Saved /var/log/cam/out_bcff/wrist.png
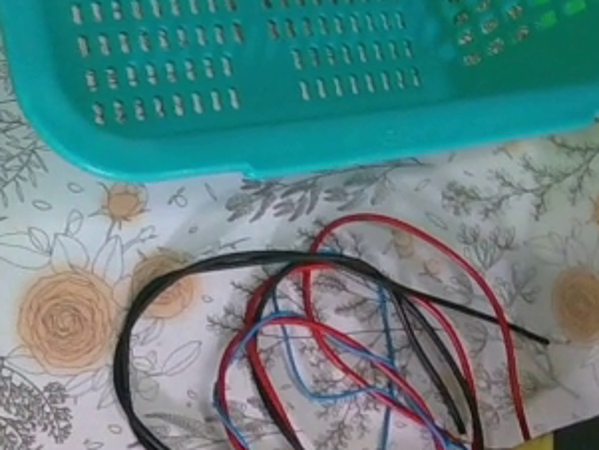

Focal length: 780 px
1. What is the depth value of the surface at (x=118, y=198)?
31.8 centimeters.
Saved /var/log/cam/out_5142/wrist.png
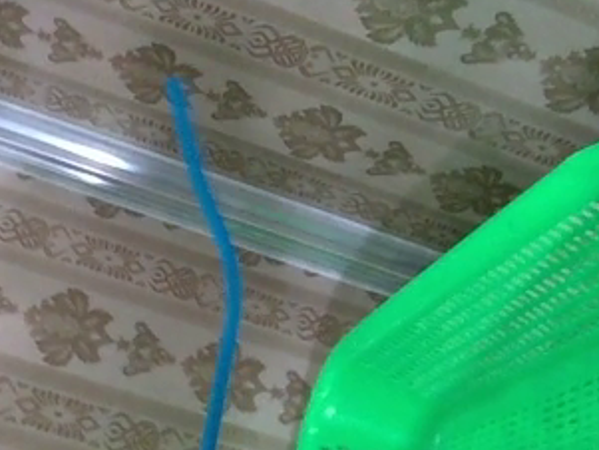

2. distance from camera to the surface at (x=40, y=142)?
64.9 centimeters.
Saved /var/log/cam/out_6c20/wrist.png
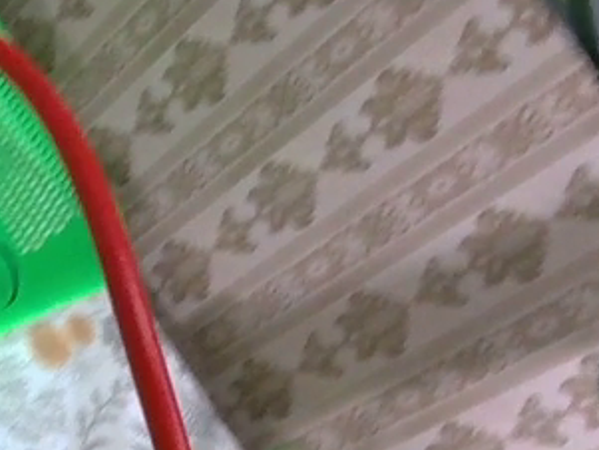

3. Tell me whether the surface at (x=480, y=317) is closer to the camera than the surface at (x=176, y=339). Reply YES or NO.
YES.
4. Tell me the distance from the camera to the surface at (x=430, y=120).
65.8 centimeters.
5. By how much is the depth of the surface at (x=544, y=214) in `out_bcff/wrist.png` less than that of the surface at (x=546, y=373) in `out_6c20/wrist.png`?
24.9 centimeters.
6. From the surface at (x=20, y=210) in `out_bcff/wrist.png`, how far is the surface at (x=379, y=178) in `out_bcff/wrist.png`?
16.8 centimeters.
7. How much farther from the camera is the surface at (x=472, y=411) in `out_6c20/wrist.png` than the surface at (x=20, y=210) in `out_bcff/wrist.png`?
39.5 centimeters.
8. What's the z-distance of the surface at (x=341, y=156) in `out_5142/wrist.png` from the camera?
64.0 centimeters.
